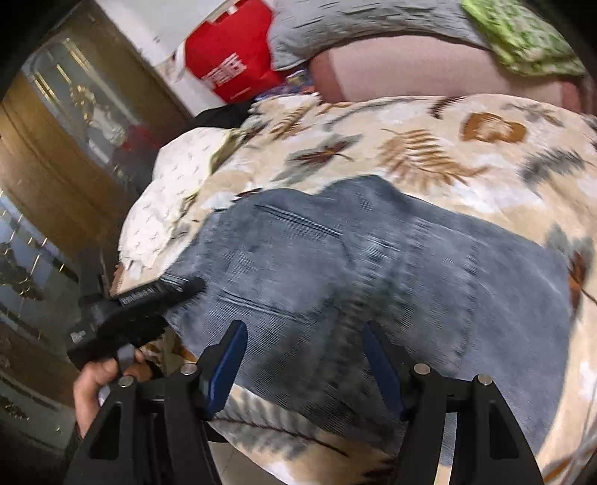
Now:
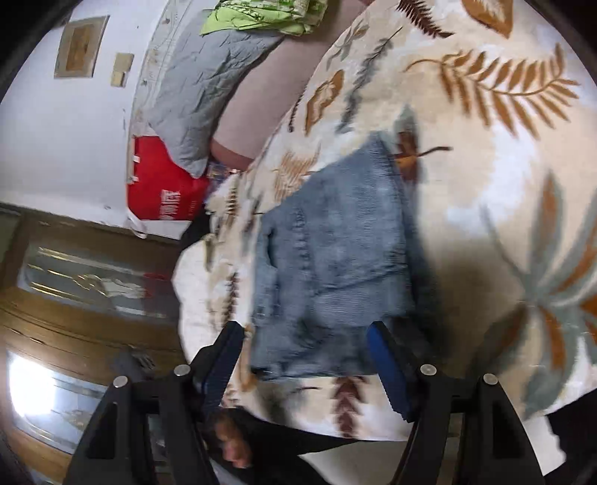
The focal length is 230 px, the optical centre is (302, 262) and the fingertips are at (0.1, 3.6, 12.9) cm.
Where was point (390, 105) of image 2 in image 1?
[576, 220]
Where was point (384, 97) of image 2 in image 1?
[572, 205]
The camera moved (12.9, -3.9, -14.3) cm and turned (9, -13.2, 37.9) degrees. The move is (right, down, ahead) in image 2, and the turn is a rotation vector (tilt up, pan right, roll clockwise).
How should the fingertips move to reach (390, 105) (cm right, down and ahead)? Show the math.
Same point in image 1: (576, 220)
Lens distortion: too large to triangulate
Depth by eye ≈ 20.3 cm
Right of the camera ≈ 10.1 cm
Down from the camera ≈ -18.0 cm
Offset = (right, down, depth) − fingertips = (10.1, -18.0, 20.3) − (0.1, 3.6, 12.9) = (10.0, -21.6, 7.4) cm
Between the fingers? no
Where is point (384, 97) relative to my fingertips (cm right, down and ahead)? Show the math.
Same point in image 1: (572, 205)
Lens distortion: too large to triangulate
Depth by eye ≈ 21.1 cm
Right of the camera ≈ 9.9 cm
Down from the camera ≈ -19.9 cm
Offset = (right, down, depth) − fingertips = (9.9, -19.9, 21.1) − (0.1, 3.6, 12.9) = (9.8, -23.5, 8.2) cm
Between the fingers? no
